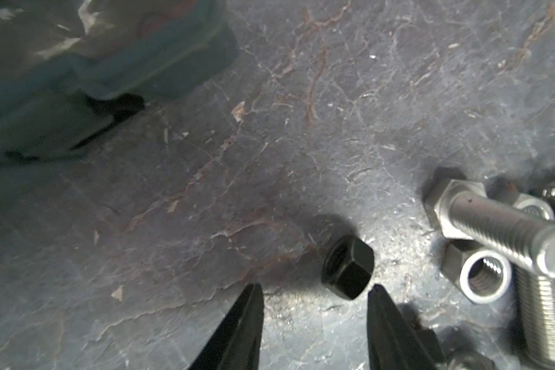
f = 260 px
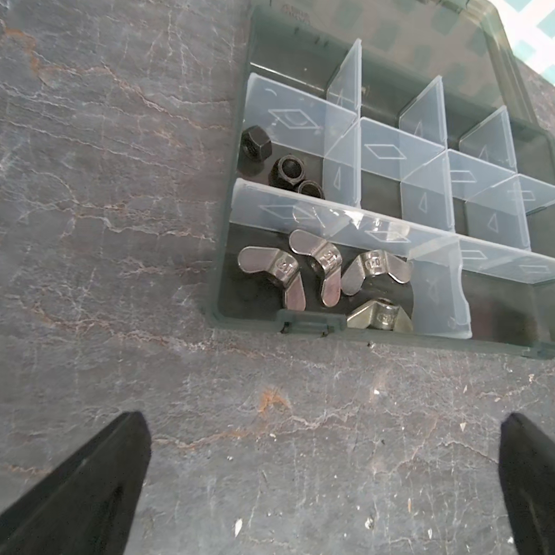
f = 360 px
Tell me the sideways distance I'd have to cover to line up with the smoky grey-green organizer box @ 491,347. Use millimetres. right 116
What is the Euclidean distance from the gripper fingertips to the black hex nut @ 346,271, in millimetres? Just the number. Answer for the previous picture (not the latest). 18
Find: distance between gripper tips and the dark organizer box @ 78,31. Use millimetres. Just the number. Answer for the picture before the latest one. 130
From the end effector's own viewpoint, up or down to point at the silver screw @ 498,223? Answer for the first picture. up
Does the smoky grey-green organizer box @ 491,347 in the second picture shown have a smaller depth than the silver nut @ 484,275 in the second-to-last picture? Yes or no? no
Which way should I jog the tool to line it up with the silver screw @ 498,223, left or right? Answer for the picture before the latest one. right
